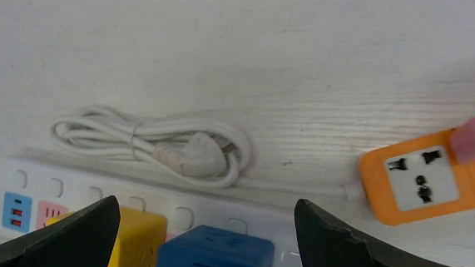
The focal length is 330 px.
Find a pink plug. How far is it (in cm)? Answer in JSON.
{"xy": [467, 140], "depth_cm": 16.7}
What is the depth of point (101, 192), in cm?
27.7
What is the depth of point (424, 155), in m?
0.194
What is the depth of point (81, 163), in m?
0.312
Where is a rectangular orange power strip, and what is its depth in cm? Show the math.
Pixel: (414, 179)
Opposite edges: (414, 139), (434, 216)
Apparent span = sqrt((434 - 414)^2 + (216 - 139)^2) = 80 px
True span ≈ 4.7 cm
Depth = focal length * true span / apparent span = 330 * 4.7 / 80 = 19.4 cm
